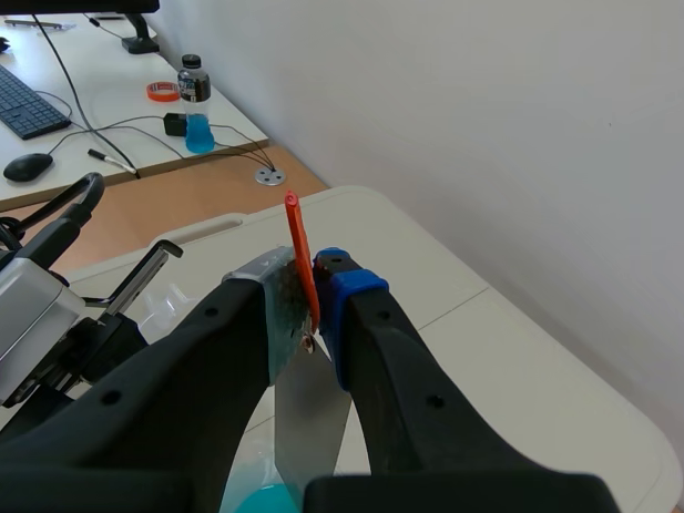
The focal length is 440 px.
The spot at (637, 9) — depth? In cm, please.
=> Approximately 45.8 cm
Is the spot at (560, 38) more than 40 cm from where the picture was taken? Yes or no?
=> Yes
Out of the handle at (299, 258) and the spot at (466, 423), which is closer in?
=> The spot at (466, 423)
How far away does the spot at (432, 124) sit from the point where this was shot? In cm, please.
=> Approximately 73.4 cm
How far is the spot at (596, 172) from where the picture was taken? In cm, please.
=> Approximately 54.9 cm
